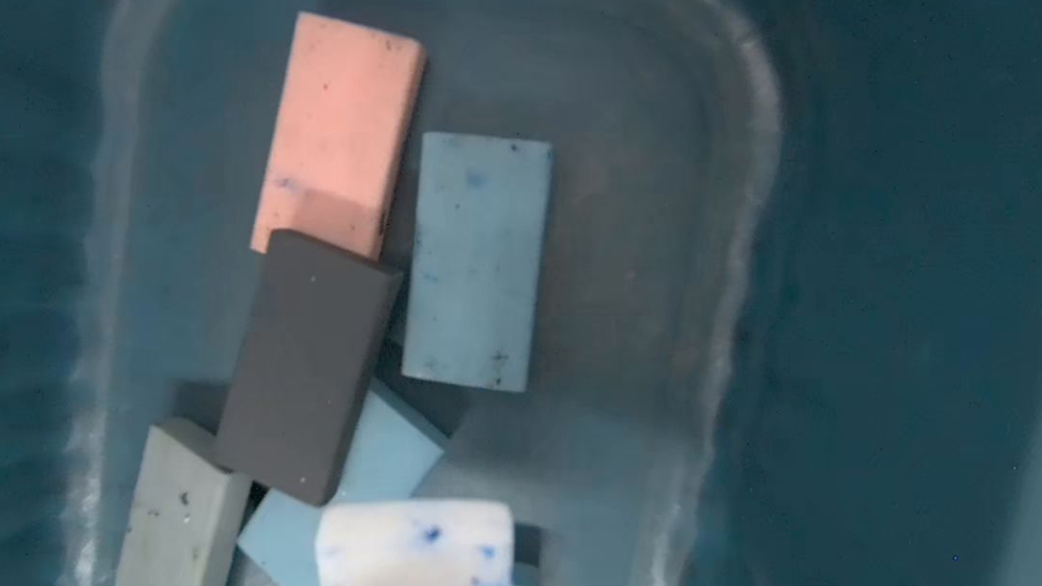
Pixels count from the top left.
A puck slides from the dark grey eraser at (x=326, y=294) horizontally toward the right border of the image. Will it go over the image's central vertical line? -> yes
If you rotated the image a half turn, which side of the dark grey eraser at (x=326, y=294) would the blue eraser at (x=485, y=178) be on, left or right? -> left
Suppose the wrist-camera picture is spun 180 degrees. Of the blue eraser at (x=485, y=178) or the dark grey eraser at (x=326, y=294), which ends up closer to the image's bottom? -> the blue eraser
